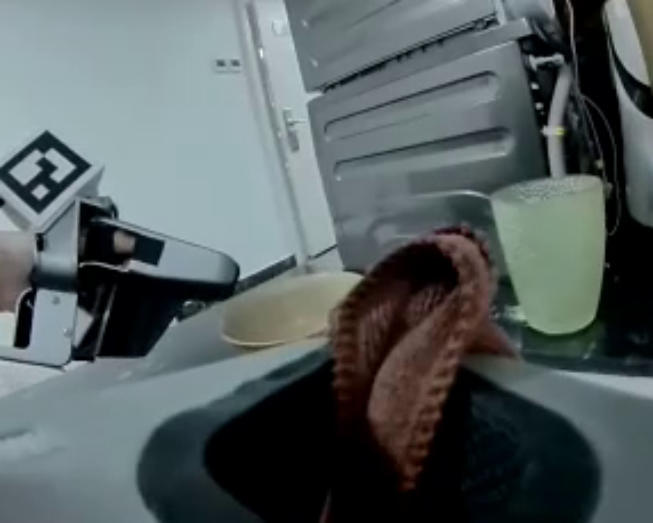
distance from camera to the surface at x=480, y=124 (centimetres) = 49.9
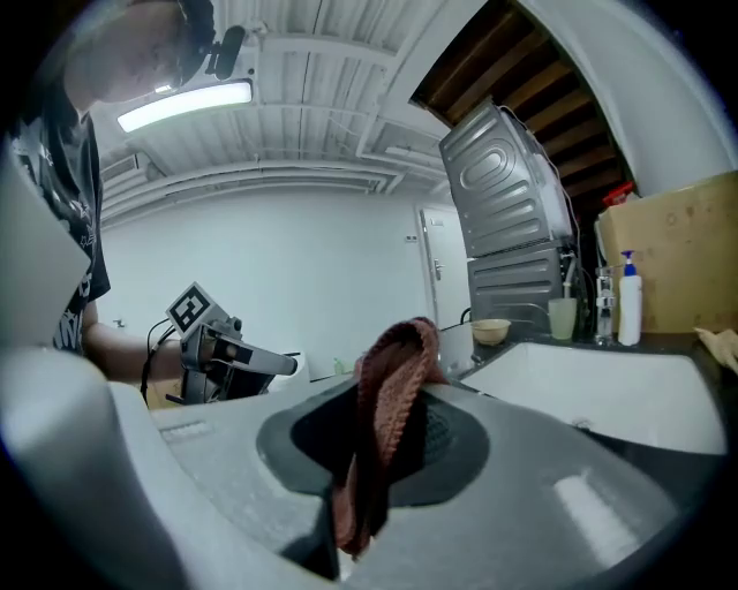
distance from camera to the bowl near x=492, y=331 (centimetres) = 40.5
